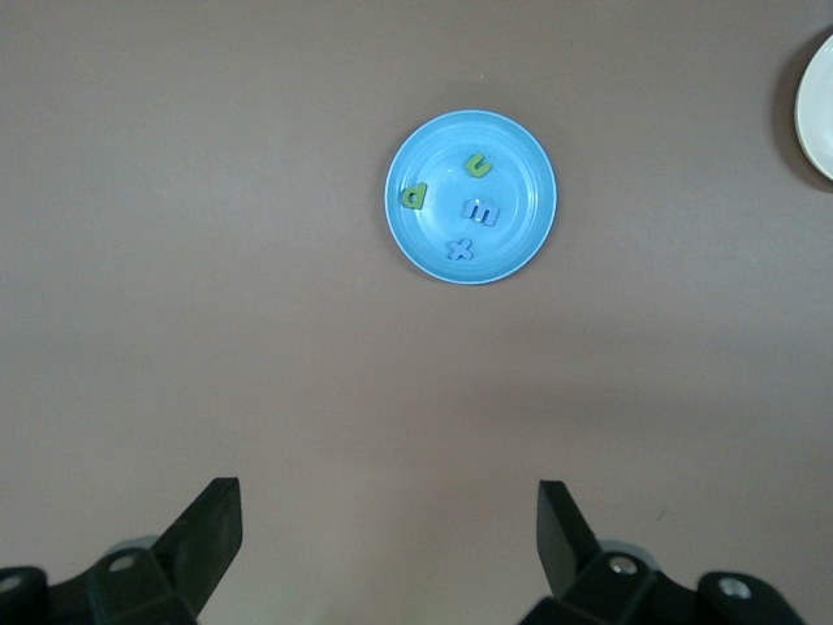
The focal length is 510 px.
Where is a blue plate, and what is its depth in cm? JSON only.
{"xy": [470, 188], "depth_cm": 60.6}
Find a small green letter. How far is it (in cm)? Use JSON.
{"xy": [411, 195], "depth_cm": 60.3}
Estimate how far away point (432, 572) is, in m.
0.679
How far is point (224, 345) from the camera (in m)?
0.644
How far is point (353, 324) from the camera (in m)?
0.636
